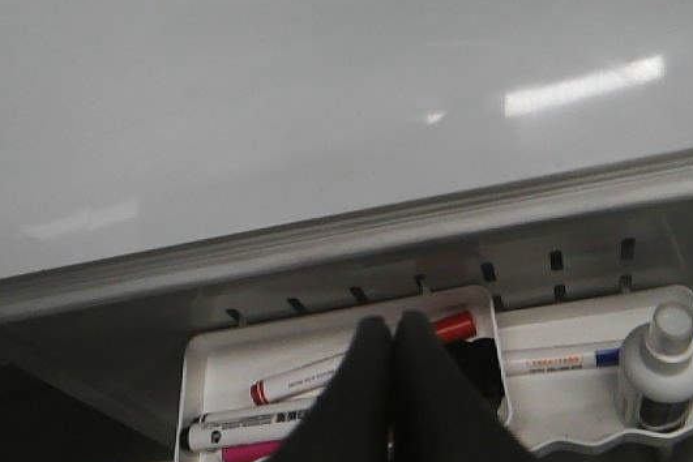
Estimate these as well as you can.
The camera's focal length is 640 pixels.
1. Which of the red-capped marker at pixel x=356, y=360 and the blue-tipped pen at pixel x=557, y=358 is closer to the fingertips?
the red-capped marker
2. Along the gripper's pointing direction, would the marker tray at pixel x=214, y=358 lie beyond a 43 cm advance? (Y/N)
N
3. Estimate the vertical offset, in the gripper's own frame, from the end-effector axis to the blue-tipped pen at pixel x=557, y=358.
16.3 cm down
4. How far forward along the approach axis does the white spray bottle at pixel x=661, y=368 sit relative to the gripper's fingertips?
15.0 cm
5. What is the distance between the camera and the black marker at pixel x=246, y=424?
38.0 cm
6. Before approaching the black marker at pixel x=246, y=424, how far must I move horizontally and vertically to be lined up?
8.9 cm to the left, 19.3 cm down
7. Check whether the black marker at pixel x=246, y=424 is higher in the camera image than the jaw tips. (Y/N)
N
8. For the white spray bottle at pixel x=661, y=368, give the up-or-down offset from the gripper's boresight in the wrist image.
11.2 cm down
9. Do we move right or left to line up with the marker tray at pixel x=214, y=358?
left
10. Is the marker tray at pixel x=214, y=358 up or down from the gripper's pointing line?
down
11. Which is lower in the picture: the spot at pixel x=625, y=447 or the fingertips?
the spot at pixel x=625, y=447
